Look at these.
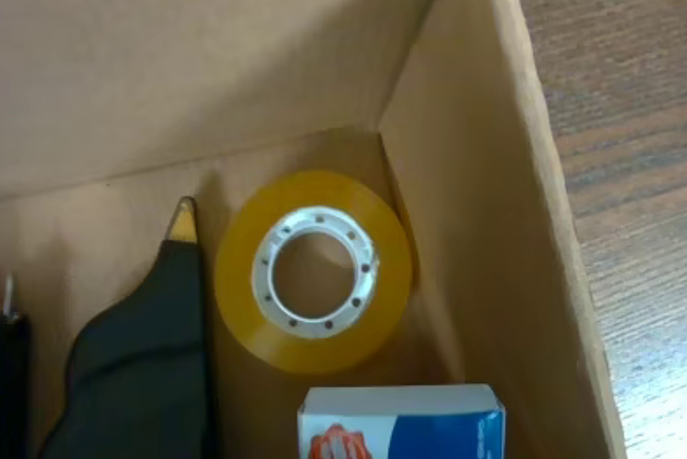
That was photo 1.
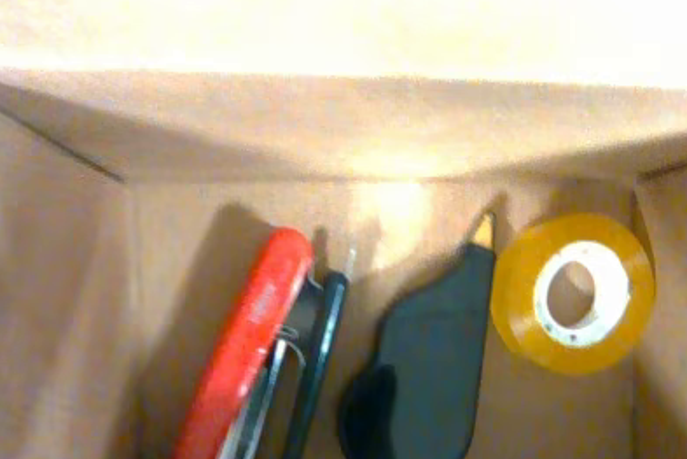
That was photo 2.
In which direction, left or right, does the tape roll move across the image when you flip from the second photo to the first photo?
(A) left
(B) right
(A)
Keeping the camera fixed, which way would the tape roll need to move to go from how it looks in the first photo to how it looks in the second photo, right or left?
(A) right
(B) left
(A)
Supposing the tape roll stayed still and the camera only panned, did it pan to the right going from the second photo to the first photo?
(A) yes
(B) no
(A)
